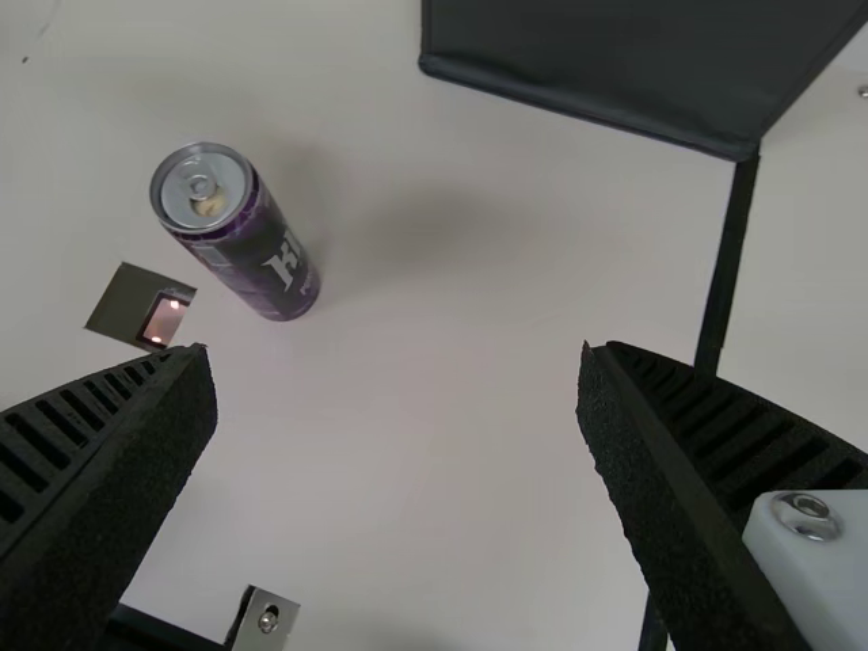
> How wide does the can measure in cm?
5.1
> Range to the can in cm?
27.5
